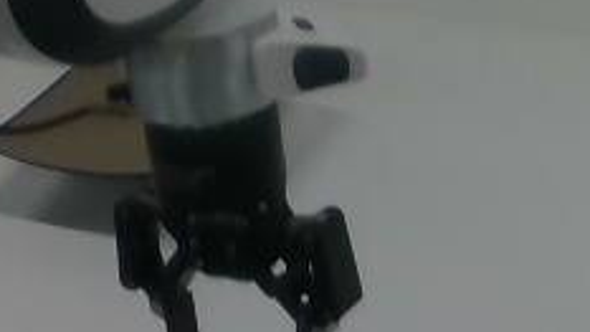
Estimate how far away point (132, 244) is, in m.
0.90
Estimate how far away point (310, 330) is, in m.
0.87
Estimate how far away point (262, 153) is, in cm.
83.9
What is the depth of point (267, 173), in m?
0.84
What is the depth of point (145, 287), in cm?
91.7
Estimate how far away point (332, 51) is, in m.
0.83
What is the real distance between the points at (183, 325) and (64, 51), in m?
0.26
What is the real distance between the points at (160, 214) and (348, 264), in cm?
11.6
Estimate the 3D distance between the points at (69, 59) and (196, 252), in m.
0.18
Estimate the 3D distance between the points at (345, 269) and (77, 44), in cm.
22.1
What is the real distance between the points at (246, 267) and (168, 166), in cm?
7.5
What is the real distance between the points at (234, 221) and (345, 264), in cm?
6.7
